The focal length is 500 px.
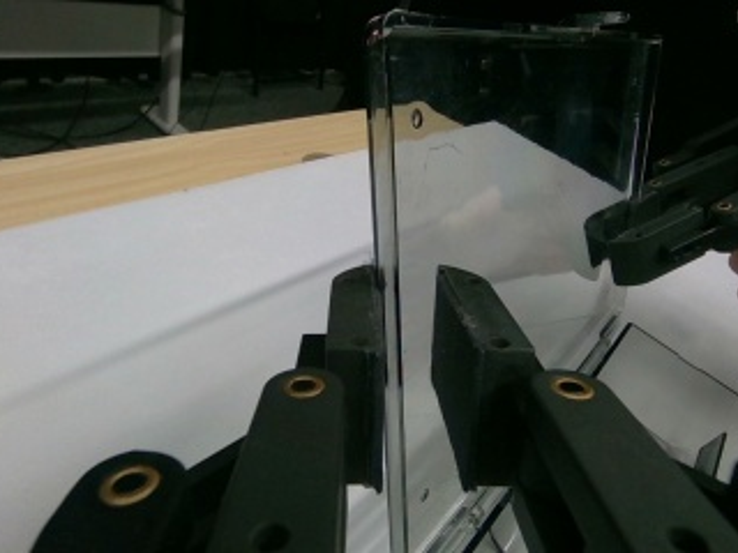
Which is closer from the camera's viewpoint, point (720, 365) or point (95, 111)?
point (720, 365)

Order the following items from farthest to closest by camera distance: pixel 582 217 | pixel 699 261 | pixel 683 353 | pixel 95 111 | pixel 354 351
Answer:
1. pixel 95 111
2. pixel 699 261
3. pixel 683 353
4. pixel 582 217
5. pixel 354 351

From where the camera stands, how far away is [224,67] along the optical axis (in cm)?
206.9

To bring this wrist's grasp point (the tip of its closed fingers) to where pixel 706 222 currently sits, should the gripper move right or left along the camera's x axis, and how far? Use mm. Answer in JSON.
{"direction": "right", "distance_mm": 135}

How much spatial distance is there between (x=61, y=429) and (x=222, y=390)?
0.057 m

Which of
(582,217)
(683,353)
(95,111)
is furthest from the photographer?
(95,111)

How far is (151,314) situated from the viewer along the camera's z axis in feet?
0.727

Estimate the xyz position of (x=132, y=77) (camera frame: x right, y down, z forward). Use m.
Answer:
(-0.877, -0.740, 1.834)

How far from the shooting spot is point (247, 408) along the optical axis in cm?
19.9

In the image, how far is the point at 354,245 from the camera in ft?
1.007

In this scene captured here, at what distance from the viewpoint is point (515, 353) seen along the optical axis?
0.253 feet

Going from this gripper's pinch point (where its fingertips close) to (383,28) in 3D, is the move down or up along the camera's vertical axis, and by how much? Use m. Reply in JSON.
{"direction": "up", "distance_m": 0.051}

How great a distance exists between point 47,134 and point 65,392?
161.2 centimetres

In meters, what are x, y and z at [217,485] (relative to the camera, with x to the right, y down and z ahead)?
(-0.019, 0.027, 0.063)

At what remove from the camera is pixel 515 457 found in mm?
80

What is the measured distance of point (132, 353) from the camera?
20.3cm

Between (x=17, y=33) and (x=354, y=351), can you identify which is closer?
(x=354, y=351)

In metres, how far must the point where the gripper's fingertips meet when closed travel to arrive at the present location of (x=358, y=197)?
0.249

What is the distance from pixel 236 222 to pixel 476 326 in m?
0.232

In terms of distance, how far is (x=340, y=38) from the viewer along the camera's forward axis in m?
2.351

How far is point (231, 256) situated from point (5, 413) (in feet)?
0.408

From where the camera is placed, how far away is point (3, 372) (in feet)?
0.594

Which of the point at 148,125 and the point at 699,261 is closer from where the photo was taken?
the point at 699,261

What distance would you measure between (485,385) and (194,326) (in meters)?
0.175

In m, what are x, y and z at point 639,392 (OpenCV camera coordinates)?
(0.131, 0.056, 0.243)

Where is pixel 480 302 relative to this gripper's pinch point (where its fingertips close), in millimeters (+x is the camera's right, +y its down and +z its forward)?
(13, -3, -21)

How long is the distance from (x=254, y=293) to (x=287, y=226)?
6.5 cm
